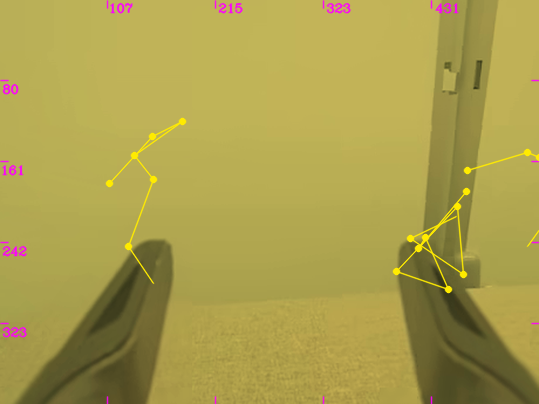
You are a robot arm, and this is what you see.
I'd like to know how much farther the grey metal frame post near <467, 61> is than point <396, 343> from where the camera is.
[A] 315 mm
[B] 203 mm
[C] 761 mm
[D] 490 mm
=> [A] 315 mm
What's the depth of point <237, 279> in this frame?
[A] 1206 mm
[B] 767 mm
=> [B] 767 mm
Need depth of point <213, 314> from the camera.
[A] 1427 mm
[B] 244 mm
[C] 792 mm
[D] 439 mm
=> [D] 439 mm
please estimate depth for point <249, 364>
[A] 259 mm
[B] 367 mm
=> [B] 367 mm
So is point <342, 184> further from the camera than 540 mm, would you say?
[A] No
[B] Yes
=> [B] Yes
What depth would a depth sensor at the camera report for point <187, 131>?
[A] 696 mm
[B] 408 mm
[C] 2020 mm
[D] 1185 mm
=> [A] 696 mm
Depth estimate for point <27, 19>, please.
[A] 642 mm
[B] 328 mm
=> [A] 642 mm
